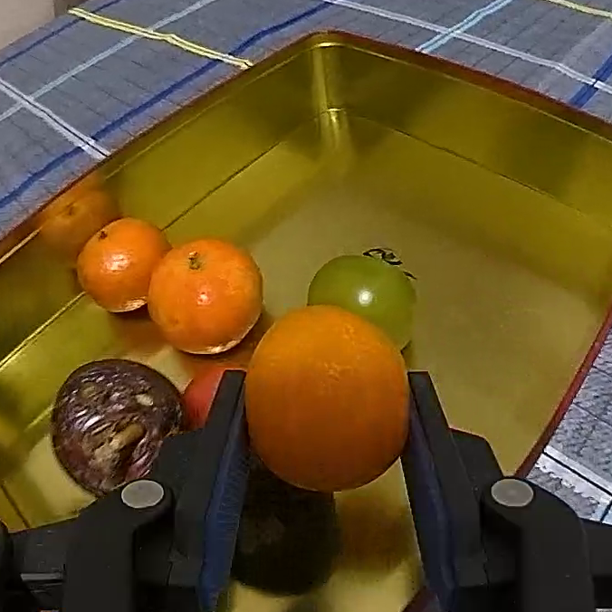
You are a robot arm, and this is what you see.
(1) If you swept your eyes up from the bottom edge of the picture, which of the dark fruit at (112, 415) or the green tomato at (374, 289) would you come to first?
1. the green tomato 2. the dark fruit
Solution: 2
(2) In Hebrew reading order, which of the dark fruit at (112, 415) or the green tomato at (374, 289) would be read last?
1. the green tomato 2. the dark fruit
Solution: 2
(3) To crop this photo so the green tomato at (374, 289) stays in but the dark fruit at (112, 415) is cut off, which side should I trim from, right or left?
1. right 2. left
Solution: 2
